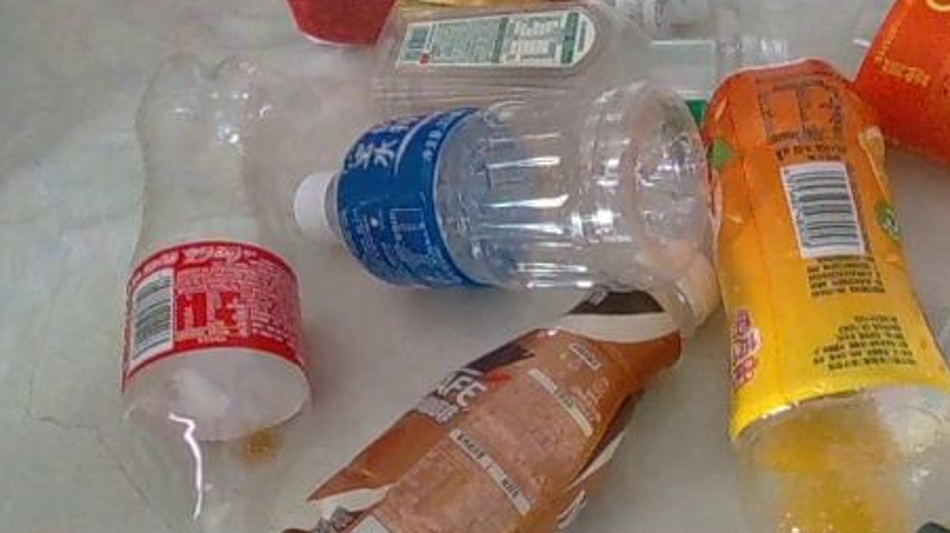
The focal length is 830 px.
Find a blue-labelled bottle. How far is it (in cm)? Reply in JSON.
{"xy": [508, 186], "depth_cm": 26.2}
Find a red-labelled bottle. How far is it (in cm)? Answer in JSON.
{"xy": [215, 346], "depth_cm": 26.3}
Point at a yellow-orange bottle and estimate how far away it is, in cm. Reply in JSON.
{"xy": [824, 262], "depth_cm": 23.7}
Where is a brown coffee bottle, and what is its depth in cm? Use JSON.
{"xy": [487, 481], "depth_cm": 22.4}
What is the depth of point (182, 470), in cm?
27.5
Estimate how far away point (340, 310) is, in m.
0.335
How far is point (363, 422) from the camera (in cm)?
30.4
